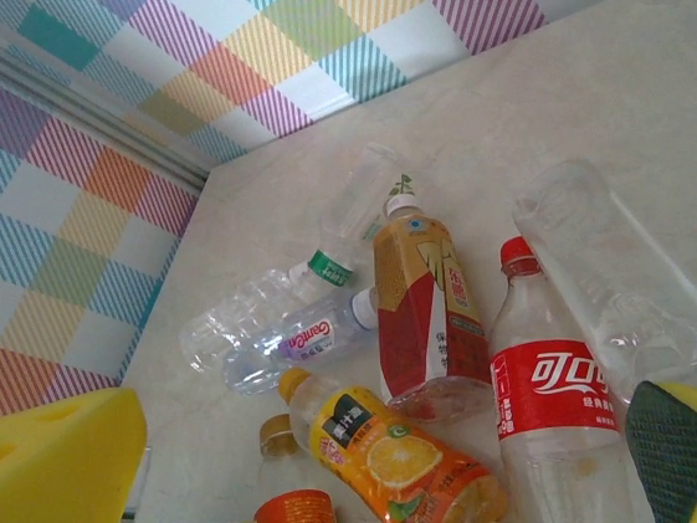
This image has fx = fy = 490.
**Question:** Which way should a wrist camera swing, left or right, to re-center its view from the orange cap at (293,377) to the orange juice bottle at (406,473)?
1. left
2. right
**Answer:** 2. right

**Question:** An arm moving in from the image's right side grabs the first object it reaches horizontally. Which is it, the orange juice bottle at (406,473) or the orange cap at (293,377)?
1. the orange cap
2. the orange juice bottle
**Answer:** 2. the orange juice bottle

